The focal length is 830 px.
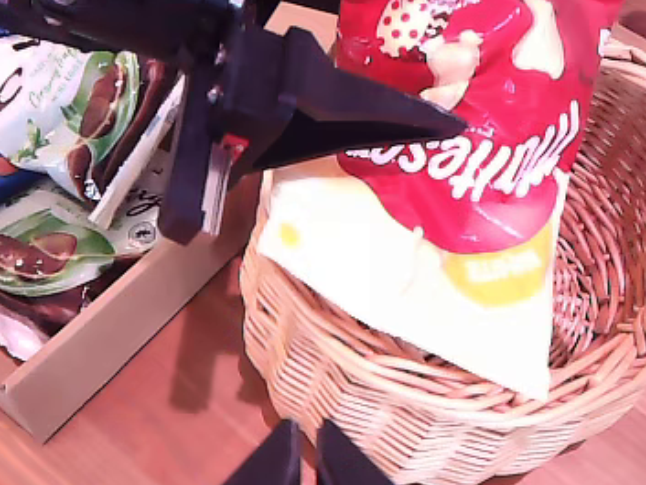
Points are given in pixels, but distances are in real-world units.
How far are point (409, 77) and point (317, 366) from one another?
4.39 inches

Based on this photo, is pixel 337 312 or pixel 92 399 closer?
pixel 337 312

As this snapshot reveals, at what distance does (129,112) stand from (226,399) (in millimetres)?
154

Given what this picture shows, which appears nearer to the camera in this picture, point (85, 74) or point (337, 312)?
point (337, 312)

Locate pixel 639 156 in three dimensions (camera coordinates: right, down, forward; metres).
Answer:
(0.157, -0.042, 0.420)

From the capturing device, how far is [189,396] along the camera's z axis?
410 millimetres

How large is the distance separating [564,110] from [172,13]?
12.5 cm

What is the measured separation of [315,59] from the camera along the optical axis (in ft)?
0.782

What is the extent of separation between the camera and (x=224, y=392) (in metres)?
0.412

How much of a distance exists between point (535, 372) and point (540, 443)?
5.6 cm

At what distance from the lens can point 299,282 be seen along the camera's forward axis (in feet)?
1.020

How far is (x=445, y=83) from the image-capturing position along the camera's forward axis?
263 millimetres

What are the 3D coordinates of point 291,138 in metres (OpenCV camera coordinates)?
(-0.009, -0.031, 0.248)

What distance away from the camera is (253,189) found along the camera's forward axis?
0.422 meters

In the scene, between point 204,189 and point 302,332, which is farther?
point 302,332

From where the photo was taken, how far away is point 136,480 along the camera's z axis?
1.268 feet

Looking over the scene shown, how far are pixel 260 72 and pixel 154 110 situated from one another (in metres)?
0.213

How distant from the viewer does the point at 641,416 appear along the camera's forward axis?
0.419 metres

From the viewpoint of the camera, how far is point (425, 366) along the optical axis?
0.293m

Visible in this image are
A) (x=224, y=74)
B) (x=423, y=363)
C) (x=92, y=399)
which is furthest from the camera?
(x=92, y=399)

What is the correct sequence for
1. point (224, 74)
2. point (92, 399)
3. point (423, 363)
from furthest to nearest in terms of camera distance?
point (92, 399)
point (423, 363)
point (224, 74)

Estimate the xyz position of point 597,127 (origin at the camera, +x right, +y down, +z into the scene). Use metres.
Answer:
(0.139, -0.058, 0.430)

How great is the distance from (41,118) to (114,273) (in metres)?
0.090
